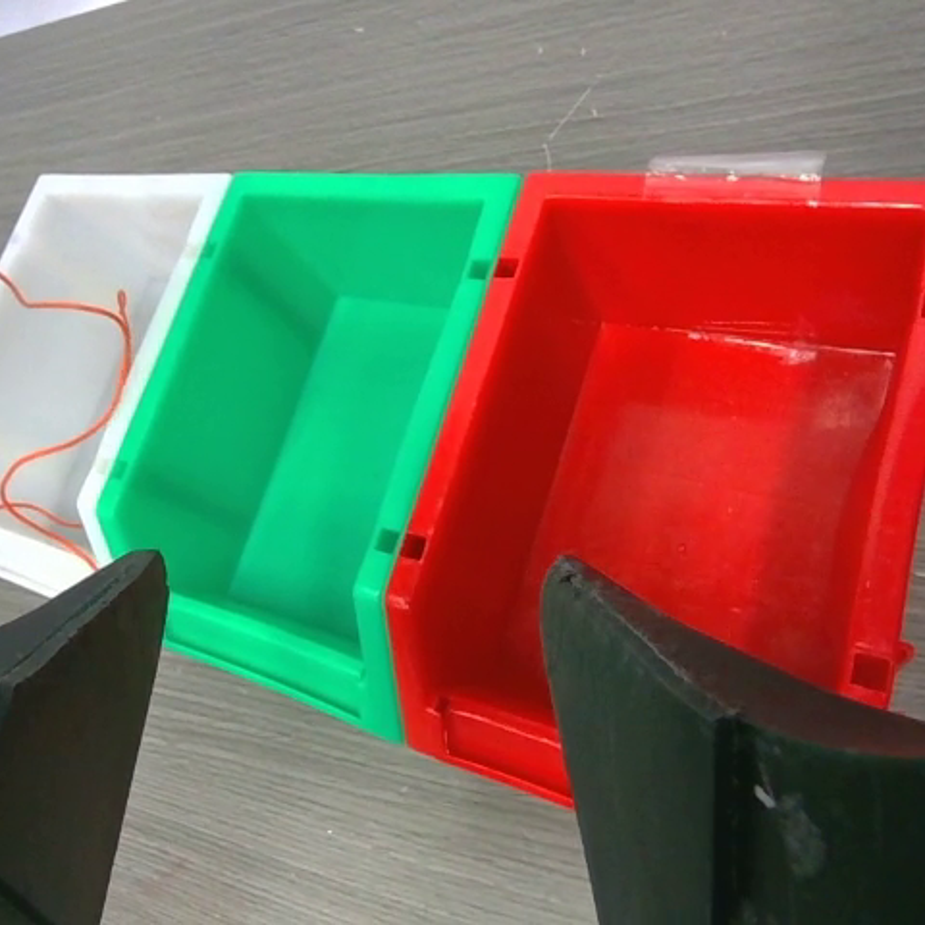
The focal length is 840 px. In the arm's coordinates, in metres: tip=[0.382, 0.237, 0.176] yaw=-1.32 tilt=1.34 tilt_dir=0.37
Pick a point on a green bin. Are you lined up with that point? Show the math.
Green bin: at (274, 453)
Going straight down, the gripper lands at: (568, 706)
Offset right in the picture ≈ -0.112 m
Offset up in the picture ≈ 0.114 m
Picture right, in the arm's axes = (cos(yaw), sin(yaw)) = (cos(-1.32), sin(-1.32)) = (0.248, -0.969)
Picture up, in the arm's axes = (-sin(yaw), cos(yaw)) = (0.969, 0.248)
Move = offset right × picture right + offset up × picture up = -0.112 × (0.248, -0.969) + 0.114 × (0.969, 0.248) = (0.083, 0.137) m
Target = tip + move = (0.382, 0.237) + (0.083, 0.137) = (0.465, 0.374) m
Distance to move = √(0.083² + 0.137²) = 0.160 m
Lined up (within 0.02 m)? 0.160 ≥ 0.02, so no
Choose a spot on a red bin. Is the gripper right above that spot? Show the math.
Red bin: at (717, 357)
Going straight down, the gripper lands at: (568, 706)
Offset right in the picture ≈ 0.068 m
Offset up in the picture ≈ 0.113 m
Picture right, in the arm's axes = (cos(yaw), sin(yaw)) = (cos(-1.32), sin(-1.32)) = (0.248, -0.969)
Picture up, in the arm's axes = (-sin(yaw), cos(yaw)) = (0.969, 0.248)
Move = offset right × picture right + offset up × picture up = 0.068 × (0.248, -0.969) + 0.113 × (0.969, 0.248) = (0.126, -0.038) m
Target = tip + move = (0.382, 0.237) + (0.126, -0.038) = (0.508, 0.199) m
Distance to move = √(0.126² + (-0.038)²) = 0.132 m
Lined up (within 0.02 m)? 0.132 ≥ 0.02, so no
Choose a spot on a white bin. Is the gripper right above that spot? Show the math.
White bin: at (110, 232)
Going straight down, the gripper lands at: (568, 706)
Offset right in the picture ≈ -0.176 m
Offset up in the picture ≈ 0.224 m
Picture right, in the arm's axes = (cos(yaw), sin(yaw)) = (cos(-1.32), sin(-1.32)) = (0.248, -0.969)
Picture up, in the arm's axes = (-sin(yaw), cos(yaw)) = (0.969, 0.248)
Move = offset right × picture right + offset up × picture up = -0.176 × (0.248, -0.969) + 0.224 × (0.969, 0.248) = (0.173, 0.226) m
Target = tip + move = (0.382, 0.237) + (0.173, 0.226) = (0.555, 0.463) m
Distance to move = √(0.173² + 0.226²) = 0.285 m
Lined up (within 0.02 m)? 0.285 ≥ 0.02, so no
